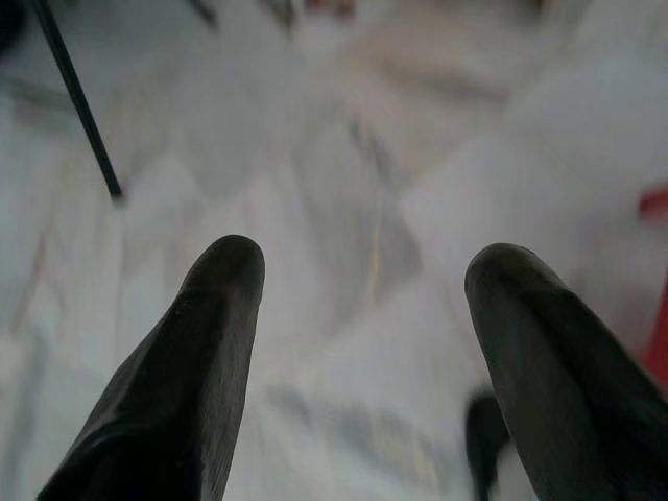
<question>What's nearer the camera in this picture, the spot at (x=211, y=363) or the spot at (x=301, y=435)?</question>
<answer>The spot at (x=211, y=363)</answer>
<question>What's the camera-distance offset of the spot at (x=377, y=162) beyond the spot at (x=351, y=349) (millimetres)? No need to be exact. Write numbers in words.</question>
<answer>One hundred two millimetres</answer>
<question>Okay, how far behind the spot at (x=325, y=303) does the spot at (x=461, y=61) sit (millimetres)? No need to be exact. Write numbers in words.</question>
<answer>One hundred fifteen millimetres</answer>
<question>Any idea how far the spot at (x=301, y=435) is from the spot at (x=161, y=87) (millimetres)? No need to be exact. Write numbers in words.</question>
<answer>Seven hundred fifty-six millimetres</answer>
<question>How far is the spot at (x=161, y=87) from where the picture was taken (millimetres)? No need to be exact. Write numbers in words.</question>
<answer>Eight hundred ninety-eight millimetres</answer>
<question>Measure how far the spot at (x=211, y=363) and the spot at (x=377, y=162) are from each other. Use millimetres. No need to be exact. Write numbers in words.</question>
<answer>Seven hundred thirty millimetres</answer>
